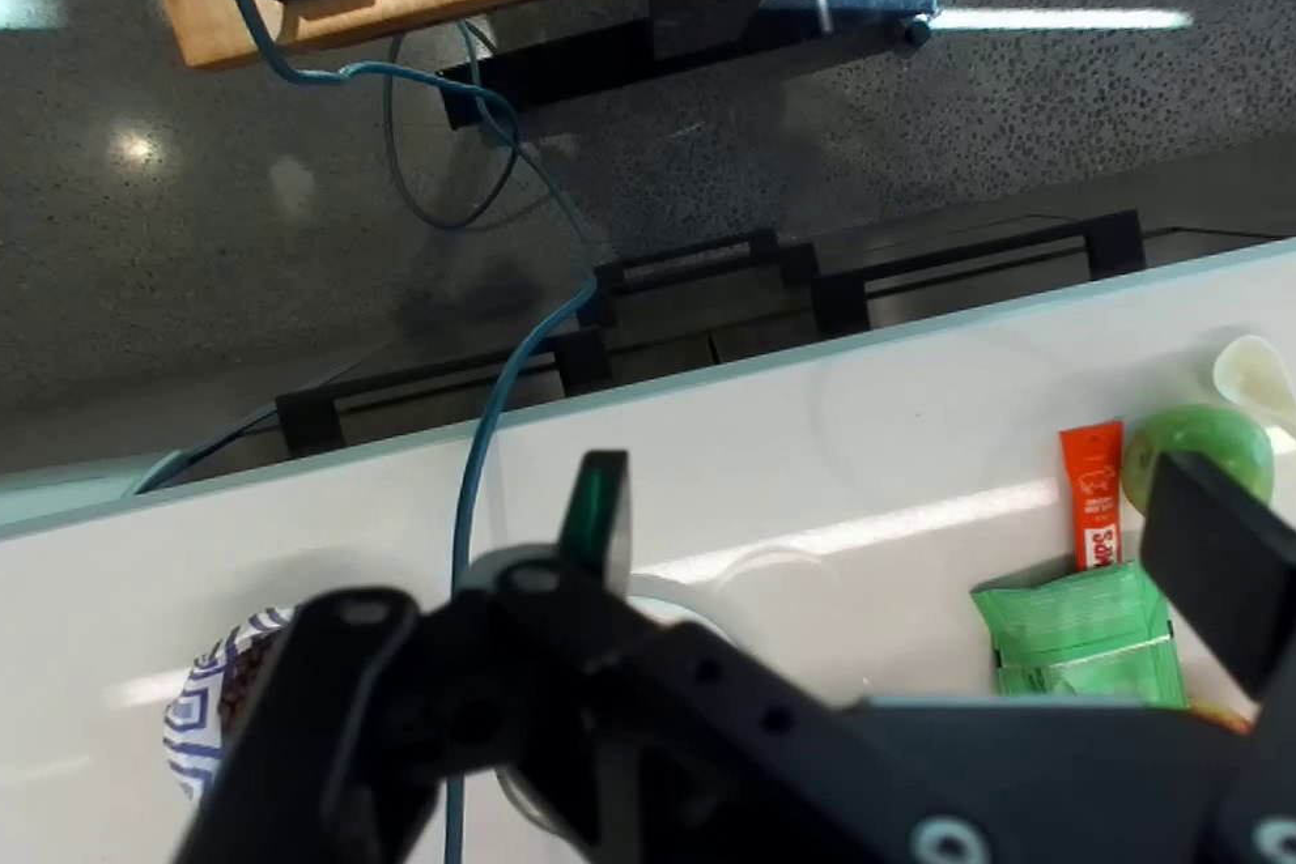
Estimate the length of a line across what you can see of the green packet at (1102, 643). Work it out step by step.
Actual size: about 9.4 cm
Opposite edges: (997, 664), (1170, 631)
Size in the image = sqrt((1170 - 997)^2 + (664 - 631)^2) = 176 px
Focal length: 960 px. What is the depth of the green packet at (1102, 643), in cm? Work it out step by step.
Depth = focal length * actual size / size in the image = 960 * 9.4 / 176 = 51.3 cm
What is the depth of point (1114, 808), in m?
0.084
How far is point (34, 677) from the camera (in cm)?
53.5
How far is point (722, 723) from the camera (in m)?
0.085
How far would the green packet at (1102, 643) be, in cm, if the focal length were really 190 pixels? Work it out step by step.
Depth = focal length * actual size / size in the image = 190 * 9.4 / 176 = 10.1 cm
